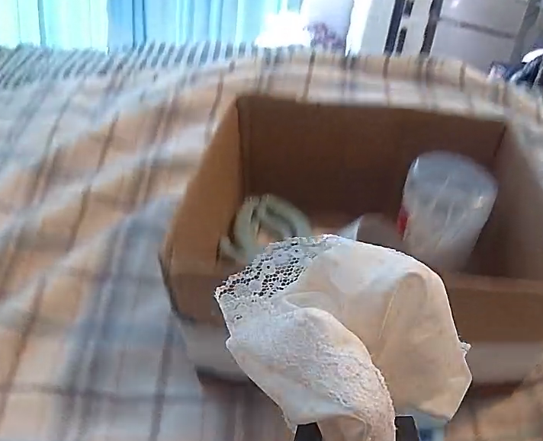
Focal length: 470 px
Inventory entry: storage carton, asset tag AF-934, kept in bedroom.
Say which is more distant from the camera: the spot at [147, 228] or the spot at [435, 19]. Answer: The spot at [435, 19].
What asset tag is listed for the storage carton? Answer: The listed asset tag is AF-934.
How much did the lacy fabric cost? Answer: The photo can't tell me that.
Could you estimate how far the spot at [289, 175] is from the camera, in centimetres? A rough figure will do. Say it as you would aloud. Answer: Thirty-nine centimetres.
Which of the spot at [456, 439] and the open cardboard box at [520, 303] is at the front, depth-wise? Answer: The open cardboard box at [520, 303].
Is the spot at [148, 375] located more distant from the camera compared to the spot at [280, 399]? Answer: Yes.
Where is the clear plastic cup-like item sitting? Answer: It is inside the open cardboard box.
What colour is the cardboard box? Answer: The cardboard box is brown.
